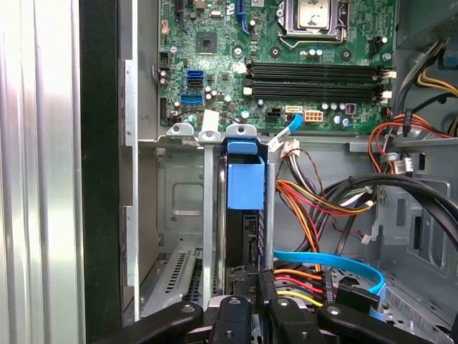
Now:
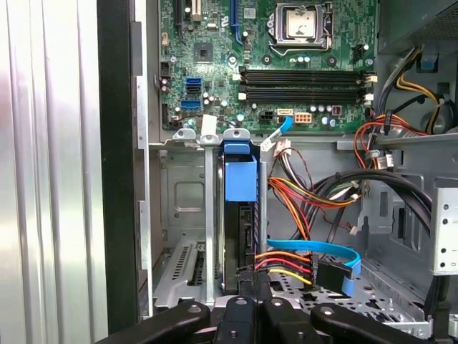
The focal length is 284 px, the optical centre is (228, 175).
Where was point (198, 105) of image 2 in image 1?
[200, 100]
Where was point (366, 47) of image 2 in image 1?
[384, 40]
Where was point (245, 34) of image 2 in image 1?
[252, 23]
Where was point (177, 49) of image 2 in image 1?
[177, 38]
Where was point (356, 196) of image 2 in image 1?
[370, 203]
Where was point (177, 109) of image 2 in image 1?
[177, 103]
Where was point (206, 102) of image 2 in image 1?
[208, 96]
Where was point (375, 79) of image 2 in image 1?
[393, 75]
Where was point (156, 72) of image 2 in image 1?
[154, 62]
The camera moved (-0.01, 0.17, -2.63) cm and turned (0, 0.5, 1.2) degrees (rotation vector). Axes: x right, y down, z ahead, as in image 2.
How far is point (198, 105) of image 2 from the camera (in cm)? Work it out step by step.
In image 1: (200, 100)
Lens distortion: small
With the camera's turn undone = (200, 100) rotated by (0, -0.5, -1.2) degrees = (196, 101)
Shift in y = 101 − 105 = -4 px, too small to triangulate
Depth ≈ 32.3 cm
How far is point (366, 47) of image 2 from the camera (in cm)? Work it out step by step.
In image 1: (384, 40)
Lens distortion: small
With the camera's turn undone = (384, 40) rotated by (0, -0.5, -1.2) degrees = (378, 37)
Shift in x = 378 − 366 = 12 px
Pixels from centre = 378 − 228 = 150 px
Depth = (focal length × move right − pixels from centre × move ahead) ÷ shift = (284 × (-0.01) − 150 × (-2.63)) ÷ 12 = (-2.84 − (-394.5)) ÷ 12 = 391.66 ÷ 12 = 32.6 cm
